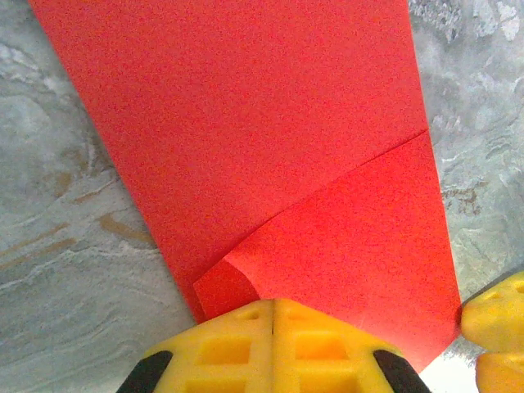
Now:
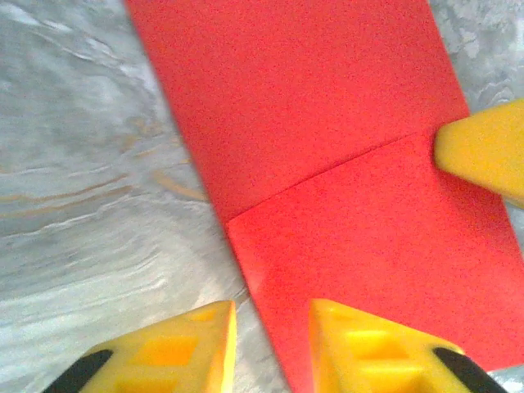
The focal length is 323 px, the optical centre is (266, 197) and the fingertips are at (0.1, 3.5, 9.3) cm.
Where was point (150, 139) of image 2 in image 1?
[94, 176]
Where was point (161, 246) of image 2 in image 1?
[120, 306]
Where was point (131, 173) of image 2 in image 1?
[72, 223]
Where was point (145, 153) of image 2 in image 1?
[89, 195]
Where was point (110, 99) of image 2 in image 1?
[33, 127]
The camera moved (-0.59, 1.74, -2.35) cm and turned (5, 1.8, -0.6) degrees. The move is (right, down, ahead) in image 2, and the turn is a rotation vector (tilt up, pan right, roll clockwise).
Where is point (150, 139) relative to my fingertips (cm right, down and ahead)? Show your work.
Same point in image 1: (94, 176)
Lens distortion: small
With the camera's turn undone = (94, 176) rotated by (-5, -1.8, 0.6) degrees = (81, 202)
Disparity in x = 81 - 150 = -69 px
Pixels from centre = 81 - 266 = -185 px
Depth = (focal length * move right - pixels from centre * move ahead) / disparity = (323 * (-0.59) - (-185) * (-2.35)) / (-69) = (-190.57 - 434.75) / (-69) = -625.32 / (-69) = 9.1 cm
Right of the camera = (x - centre x) * depth / focal length = (150 - 266) * 9.1 / 323 = -3.3 cm
Down from the camera = (y - centre y) * depth / focal length = (139 - 197) * 9.1 / 323 = -1.6 cm
Offset = (right, down, depth) - fingertips = (-3.3, -1.6, 9.1) - (0.1, 3.5, 9.3) = (-3.4, -5.1, -0.2) cm
If I closed now, would that point be between the fingertips? no
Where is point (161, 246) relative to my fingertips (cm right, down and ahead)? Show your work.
Same point in image 1: (120, 306)
Lens distortion: small
With the camera's turn undone = (120, 306) rotated by (-5, -1.8, 0.6) degrees = (101, 339)
Disparity in y = 339 - 246 = 93 px
Pixels from centre = 339 - 197 = 142 px
Depth = (focal length * move down - pixels from centre * move ahead) / disparity = (323 * 1.74 - 142 * (-2.35)) / 93 = (562.02 - (-333.7)) / 93 = 895.72 / 93 = 9.6 cm
Right of the camera = (x - centre x) * depth / focal length = (161 - 266) * 9.6 / 323 = -3.1 cm
Down from the camera = (y - centre y) * depth / focal length = (246 - 197) * 9.6 / 323 = 1.5 cm
Offset = (right, down, depth) - fingertips = (-3.1, 1.5, 9.6) - (0.1, 3.5, 9.3) = (-3.2, -2.0, 0.3) cm
If I closed now, would that point be between the fingertips? maybe
